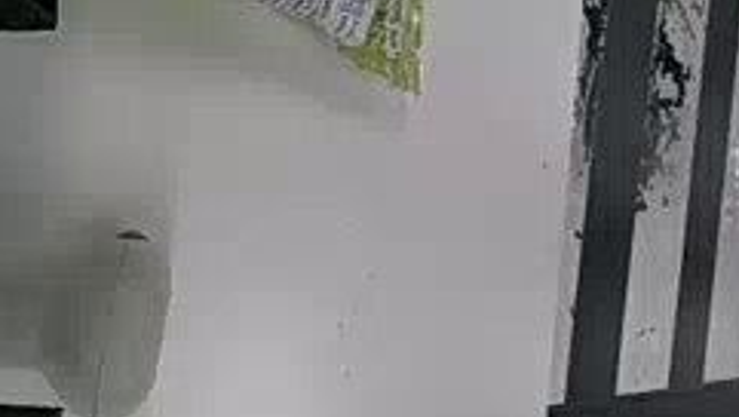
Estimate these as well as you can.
**Question:** which one closer to camera, the spot at x=216, y=357 or the spot at x=510, y=124?
**Answer:** spot at x=216, y=357

**Question:** which one closer to camera, the spot at x=614, y=237 or the spot at x=289, y=182?
**Answer:** spot at x=289, y=182

**Question:** which one closer to camera, the spot at x=673, y=390 or the spot at x=65, y=44?
**Answer:** spot at x=65, y=44

**Question:** i need the depth for the spot at x=639, y=344
Report lengths in cm.
**Answer:** 236.1

